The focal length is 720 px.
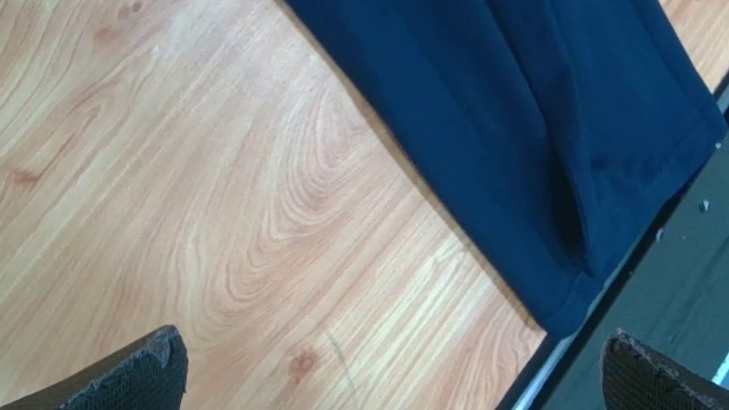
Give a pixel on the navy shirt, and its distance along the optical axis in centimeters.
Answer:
(477, 36), 34.8 centimeters

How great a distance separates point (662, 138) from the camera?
16.61 inches

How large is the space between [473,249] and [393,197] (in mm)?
57

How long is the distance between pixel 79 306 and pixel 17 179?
0.053 metres

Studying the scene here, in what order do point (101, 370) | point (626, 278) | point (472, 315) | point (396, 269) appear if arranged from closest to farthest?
1. point (101, 370)
2. point (396, 269)
3. point (472, 315)
4. point (626, 278)

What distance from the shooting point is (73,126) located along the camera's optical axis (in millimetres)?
276

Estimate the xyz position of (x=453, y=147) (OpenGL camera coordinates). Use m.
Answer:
(0.044, 0.027, -0.352)

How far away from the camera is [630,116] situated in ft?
1.330

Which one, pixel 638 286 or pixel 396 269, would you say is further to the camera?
pixel 638 286

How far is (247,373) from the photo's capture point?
12.59 inches

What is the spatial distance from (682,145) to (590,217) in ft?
0.298

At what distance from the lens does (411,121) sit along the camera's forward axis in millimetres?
339

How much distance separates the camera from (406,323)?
1.170ft

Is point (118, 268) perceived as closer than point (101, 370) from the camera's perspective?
No

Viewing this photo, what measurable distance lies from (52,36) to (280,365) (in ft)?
0.536

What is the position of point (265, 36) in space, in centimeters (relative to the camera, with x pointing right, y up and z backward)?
(-4.1, 6.9, -30.6)

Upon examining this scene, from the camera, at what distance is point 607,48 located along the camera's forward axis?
0.391 metres

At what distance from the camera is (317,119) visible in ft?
1.056
